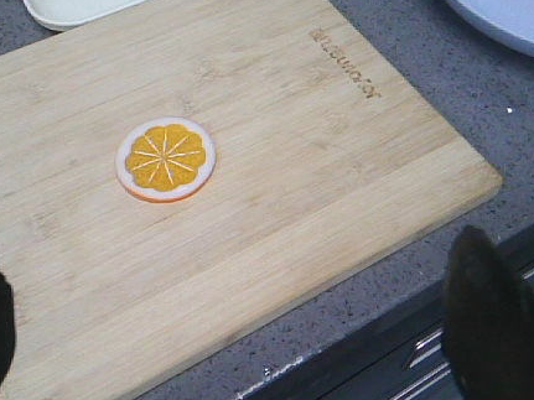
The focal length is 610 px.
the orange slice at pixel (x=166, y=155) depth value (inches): 13.8
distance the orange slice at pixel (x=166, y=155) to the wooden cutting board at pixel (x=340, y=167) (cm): 10.0
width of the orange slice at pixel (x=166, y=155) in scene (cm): 5.7
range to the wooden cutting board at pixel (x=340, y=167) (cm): 34.6
